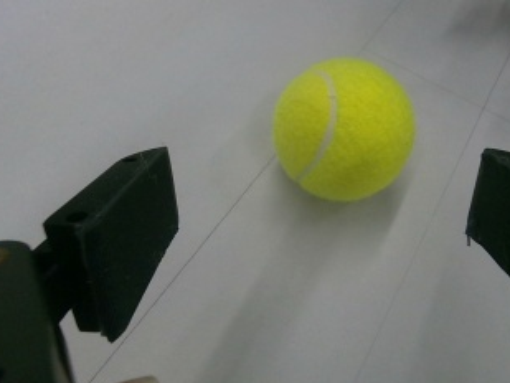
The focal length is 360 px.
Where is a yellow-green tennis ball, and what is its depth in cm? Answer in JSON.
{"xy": [342, 118], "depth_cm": 14.3}
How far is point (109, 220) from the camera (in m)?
0.07
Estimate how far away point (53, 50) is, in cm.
22.3
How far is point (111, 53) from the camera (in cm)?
22.7
